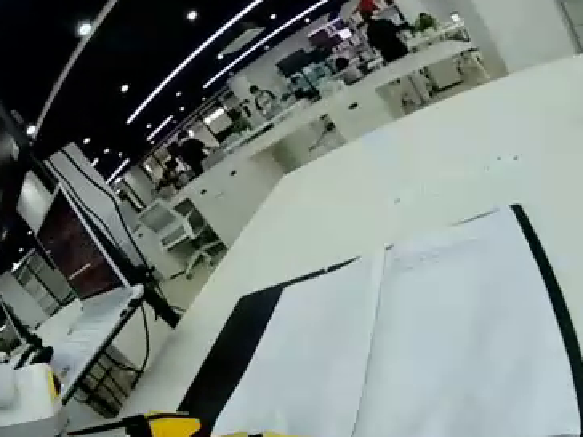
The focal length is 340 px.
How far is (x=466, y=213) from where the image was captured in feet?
1.41

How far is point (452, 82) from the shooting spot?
4118mm

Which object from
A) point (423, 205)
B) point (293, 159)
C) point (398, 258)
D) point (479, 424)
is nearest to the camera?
point (479, 424)

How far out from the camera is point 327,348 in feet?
1.17

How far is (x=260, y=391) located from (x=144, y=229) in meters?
3.41

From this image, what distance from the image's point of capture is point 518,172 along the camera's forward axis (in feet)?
1.43

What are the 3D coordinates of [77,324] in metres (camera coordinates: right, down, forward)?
(-0.514, 0.236, 0.668)

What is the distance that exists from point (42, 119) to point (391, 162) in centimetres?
403.0

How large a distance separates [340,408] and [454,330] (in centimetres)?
12.7

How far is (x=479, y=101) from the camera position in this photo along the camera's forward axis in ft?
2.58

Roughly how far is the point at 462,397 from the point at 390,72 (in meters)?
2.76

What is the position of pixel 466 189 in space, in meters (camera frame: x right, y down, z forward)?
(0.274, -0.057, 0.481)

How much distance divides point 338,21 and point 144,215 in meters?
3.94

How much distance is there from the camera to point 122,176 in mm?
5214

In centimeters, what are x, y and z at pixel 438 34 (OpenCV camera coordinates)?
(213.5, -273.8, 403.2)

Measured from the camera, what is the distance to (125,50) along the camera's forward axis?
3740 mm

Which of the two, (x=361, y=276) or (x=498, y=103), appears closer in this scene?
(x=361, y=276)

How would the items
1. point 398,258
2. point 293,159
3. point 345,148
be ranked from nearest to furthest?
point 398,258 → point 345,148 → point 293,159

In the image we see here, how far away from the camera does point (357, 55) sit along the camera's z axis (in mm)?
4437

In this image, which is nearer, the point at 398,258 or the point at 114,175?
the point at 398,258

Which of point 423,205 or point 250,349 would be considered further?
point 423,205

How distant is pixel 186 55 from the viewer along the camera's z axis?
15.649ft

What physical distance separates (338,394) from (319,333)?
4.16 inches
